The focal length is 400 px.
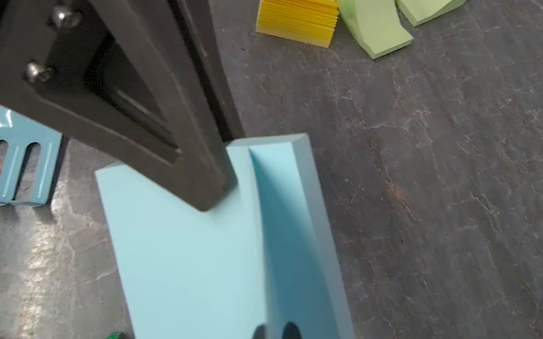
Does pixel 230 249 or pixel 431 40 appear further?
pixel 431 40

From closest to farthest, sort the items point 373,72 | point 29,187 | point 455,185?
point 29,187
point 455,185
point 373,72

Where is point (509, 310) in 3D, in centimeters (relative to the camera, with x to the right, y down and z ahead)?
(19.5, 10.6, 34.1)

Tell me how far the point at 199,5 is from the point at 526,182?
384mm

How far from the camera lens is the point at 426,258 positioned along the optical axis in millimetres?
345

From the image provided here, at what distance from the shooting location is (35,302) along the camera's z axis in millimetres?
295

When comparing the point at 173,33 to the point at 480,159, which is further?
the point at 480,159

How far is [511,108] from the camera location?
408mm

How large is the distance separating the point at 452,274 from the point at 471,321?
0.034m

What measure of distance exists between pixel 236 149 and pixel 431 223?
0.300 metres

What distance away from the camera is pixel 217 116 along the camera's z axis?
0.103 m

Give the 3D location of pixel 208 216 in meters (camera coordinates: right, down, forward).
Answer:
(-0.017, 0.011, 0.110)

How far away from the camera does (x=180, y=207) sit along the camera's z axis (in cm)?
11.3

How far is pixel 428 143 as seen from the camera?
381 millimetres

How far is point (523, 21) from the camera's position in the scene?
0.452 metres

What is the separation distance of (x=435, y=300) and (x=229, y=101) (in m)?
0.293

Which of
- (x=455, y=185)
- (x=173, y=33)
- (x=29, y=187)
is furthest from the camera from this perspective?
(x=455, y=185)

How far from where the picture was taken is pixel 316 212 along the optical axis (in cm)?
10.5

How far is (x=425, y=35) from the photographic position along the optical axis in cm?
42.3

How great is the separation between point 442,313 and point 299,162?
28.8 cm

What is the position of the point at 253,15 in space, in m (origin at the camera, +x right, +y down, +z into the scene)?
(-0.018, -0.151, 0.401)

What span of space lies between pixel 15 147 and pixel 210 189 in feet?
0.950
